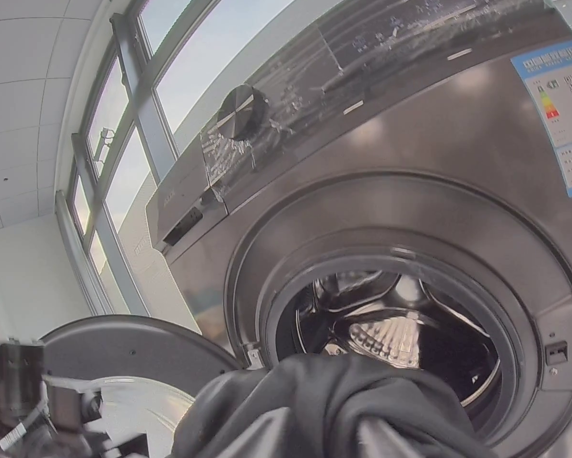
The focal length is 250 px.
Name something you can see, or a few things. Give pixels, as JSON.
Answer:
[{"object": "cloth", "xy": [352, 392]}]

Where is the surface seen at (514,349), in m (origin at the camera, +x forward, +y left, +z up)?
(0.150, -0.205, -0.100)

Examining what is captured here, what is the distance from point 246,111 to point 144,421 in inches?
15.56

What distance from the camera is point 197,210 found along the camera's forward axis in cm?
33.2

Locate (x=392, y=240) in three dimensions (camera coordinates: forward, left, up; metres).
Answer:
(0.211, -0.095, -0.008)

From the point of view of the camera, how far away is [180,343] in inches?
12.37

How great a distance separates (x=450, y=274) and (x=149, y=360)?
375 millimetres

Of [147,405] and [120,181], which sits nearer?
[147,405]

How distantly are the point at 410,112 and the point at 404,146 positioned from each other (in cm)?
2.7

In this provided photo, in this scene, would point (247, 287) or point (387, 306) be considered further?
point (387, 306)

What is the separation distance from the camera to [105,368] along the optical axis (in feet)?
0.868

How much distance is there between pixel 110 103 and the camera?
1930 millimetres

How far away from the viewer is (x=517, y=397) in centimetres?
14.5

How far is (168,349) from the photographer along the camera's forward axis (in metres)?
0.305

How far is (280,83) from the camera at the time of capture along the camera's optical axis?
0.232 m

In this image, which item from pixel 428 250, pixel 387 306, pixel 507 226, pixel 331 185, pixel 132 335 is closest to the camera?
pixel 507 226

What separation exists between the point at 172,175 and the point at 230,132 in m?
0.160

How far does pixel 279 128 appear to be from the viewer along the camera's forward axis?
0.776 feet
